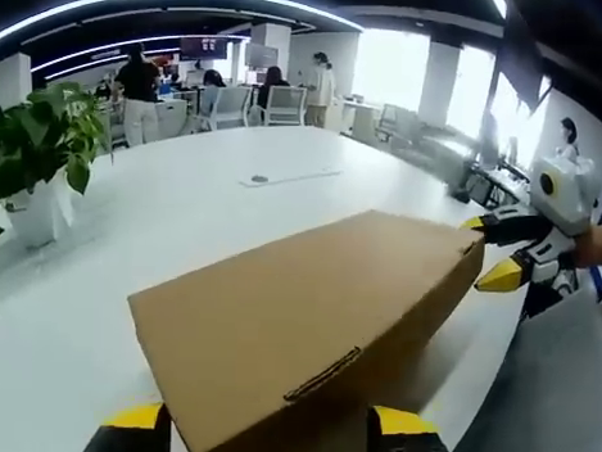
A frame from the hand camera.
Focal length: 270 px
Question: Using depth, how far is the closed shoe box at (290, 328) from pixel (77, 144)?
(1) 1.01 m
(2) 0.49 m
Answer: (2) 0.49 m

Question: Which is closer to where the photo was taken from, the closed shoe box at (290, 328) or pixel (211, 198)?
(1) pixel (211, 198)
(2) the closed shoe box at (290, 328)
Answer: (2) the closed shoe box at (290, 328)

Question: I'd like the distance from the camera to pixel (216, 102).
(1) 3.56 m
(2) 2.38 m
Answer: (2) 2.38 m

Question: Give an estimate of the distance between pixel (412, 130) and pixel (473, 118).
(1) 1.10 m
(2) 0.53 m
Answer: (1) 1.10 m

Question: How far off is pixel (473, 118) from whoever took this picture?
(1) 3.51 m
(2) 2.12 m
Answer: (1) 3.51 m

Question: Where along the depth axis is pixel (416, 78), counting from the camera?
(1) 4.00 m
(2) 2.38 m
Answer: (1) 4.00 m

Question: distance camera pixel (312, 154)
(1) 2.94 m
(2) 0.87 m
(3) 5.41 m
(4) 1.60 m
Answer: (2) 0.87 m

